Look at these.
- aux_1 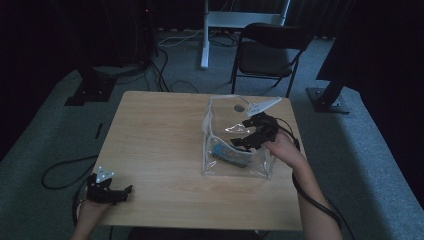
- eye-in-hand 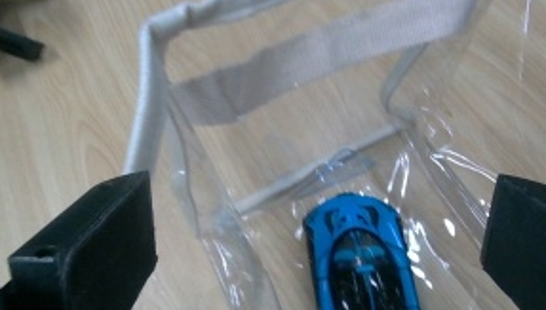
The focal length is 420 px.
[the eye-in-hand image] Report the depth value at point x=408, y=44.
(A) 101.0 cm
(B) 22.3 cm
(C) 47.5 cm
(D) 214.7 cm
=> (B)
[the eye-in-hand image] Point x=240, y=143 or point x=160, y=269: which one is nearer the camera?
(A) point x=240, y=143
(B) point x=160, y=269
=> (B)
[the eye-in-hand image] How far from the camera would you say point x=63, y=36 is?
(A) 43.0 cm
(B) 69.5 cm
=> (A)
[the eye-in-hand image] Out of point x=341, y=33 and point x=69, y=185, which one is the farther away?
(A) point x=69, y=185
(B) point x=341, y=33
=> (A)
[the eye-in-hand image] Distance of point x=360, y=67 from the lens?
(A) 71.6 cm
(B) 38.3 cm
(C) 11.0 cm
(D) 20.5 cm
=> (B)
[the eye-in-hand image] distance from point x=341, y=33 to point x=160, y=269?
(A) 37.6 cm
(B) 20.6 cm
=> (B)
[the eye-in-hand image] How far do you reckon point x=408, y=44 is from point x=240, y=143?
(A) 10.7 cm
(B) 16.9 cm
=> (B)
